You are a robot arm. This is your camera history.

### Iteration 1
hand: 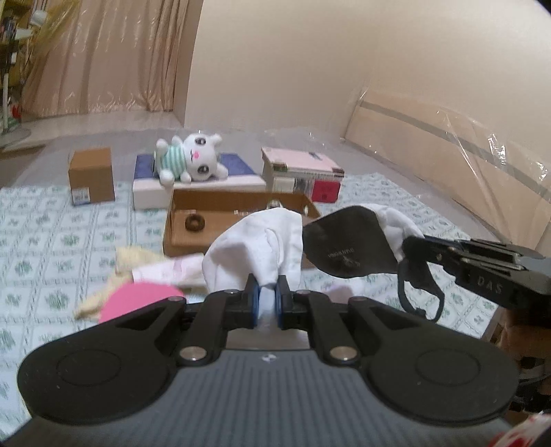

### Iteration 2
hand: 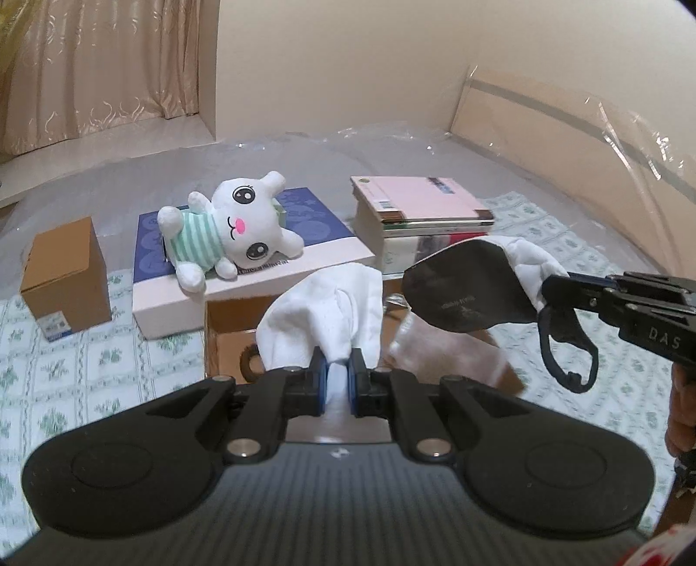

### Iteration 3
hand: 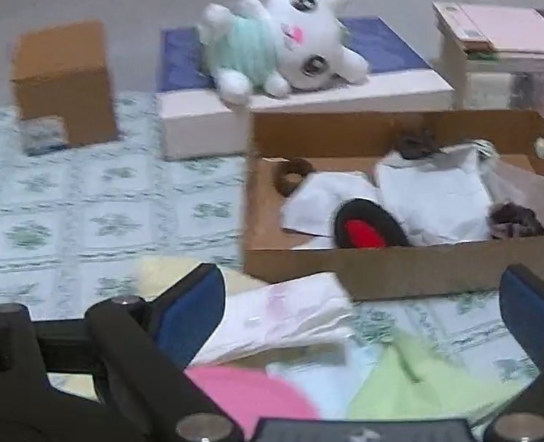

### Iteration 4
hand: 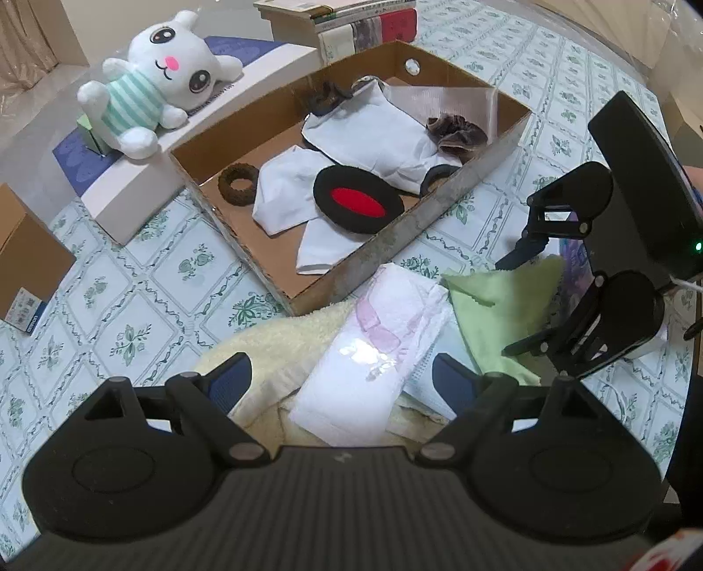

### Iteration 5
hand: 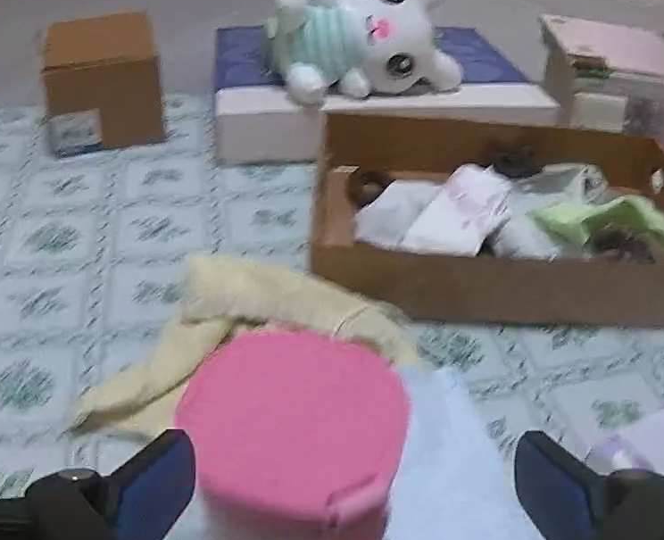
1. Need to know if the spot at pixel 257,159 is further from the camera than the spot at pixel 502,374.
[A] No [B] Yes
B
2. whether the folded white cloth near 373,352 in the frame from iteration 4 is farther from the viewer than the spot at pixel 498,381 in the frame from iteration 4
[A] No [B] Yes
B
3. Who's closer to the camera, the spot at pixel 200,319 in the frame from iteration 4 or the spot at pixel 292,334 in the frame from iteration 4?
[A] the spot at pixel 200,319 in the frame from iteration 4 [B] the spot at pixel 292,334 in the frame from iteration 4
B
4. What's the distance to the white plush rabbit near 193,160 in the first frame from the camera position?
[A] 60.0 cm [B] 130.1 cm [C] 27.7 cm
A
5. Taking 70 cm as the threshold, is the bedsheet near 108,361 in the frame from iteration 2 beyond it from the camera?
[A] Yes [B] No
B
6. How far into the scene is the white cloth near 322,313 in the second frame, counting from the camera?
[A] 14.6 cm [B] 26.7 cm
A
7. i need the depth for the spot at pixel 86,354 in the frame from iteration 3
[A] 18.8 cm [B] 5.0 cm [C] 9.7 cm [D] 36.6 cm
C
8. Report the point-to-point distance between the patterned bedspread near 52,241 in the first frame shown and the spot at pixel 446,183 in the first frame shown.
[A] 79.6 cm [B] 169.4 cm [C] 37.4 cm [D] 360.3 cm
B
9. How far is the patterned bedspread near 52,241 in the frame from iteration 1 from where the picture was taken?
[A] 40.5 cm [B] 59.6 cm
A
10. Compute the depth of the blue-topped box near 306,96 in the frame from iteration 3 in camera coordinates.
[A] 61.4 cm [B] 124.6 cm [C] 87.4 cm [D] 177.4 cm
A
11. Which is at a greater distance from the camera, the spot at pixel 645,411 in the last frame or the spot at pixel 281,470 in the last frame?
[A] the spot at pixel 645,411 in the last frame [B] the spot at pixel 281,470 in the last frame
A
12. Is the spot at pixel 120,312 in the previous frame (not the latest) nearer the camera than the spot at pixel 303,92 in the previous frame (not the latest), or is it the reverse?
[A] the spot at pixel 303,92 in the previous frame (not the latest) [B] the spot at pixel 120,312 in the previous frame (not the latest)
B
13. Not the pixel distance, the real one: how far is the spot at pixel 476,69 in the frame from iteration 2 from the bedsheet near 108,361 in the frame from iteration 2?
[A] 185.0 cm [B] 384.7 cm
A
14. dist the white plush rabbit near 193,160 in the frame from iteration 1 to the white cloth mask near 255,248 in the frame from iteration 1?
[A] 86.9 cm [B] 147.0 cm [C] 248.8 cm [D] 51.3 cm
D
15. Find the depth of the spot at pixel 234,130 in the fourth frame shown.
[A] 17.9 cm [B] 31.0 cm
B
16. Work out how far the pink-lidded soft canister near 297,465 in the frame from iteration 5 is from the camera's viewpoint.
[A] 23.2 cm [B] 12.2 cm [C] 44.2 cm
A
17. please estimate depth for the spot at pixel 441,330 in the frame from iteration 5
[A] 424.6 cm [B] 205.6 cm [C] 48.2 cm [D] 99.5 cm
C
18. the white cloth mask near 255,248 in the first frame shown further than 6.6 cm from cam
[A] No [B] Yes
B
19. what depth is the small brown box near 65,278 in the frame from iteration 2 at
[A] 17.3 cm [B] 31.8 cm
B
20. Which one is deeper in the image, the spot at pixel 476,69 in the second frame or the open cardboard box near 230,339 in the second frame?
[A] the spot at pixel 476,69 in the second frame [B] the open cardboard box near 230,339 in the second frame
A
